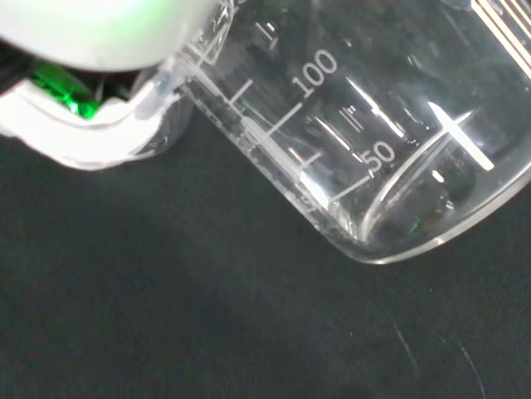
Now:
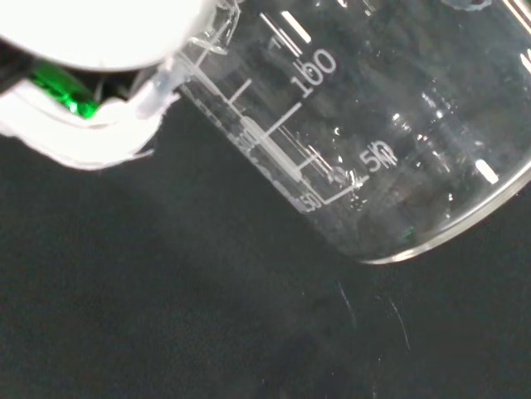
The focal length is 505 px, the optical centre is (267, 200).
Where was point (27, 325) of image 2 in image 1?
[31, 356]
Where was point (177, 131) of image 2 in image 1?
[195, 148]
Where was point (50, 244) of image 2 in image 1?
[58, 268]
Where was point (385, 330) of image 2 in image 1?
[449, 367]
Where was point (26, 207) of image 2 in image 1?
[35, 229]
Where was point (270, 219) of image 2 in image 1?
[302, 238]
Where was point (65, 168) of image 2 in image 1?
[77, 189]
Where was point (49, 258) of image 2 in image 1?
[57, 283]
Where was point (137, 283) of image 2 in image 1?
[152, 309]
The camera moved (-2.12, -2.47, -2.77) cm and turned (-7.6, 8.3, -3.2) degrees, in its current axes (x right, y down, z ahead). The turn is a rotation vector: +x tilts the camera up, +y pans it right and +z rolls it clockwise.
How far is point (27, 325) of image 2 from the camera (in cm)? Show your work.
Match in image 1: (31, 356)
Lens distortion: small
Corrected for the turn = (31, 356) rotated by (7.6, -8.3, 3.2) degrees = (-63, 279)
Parallax in x = -63 - 27 = -90 px
Pixels from centre = -63 - 267 = -330 px
Depth = (focal length × move right - pixels from centre × move ahead) / parallax = (505 × (-2.12) - (-330) × (-2.77)) / (-90) = (-1070.6 - 914.1) / (-90) = -1984.7 / (-90) = 22.1 cm
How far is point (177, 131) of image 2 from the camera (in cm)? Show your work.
Match in image 1: (195, 148)
Lens distortion: small
Corrected for the turn = (195, 148) rotated by (7.6, -8.3, 3.2) degrees = (121, 70)
Parallax in y = 70 - 131 = -61 px
Pixels from centre = 70 - 200 = -130 px
Depth = (focal length × move down - pixels from centre × move ahead) / parallax = (505 × (-2.47) - (-130) × (-2.77)) / (-61) = (-1247.35 - 360.1) / (-61) = -1607.45 / (-61) = 26.4 cm
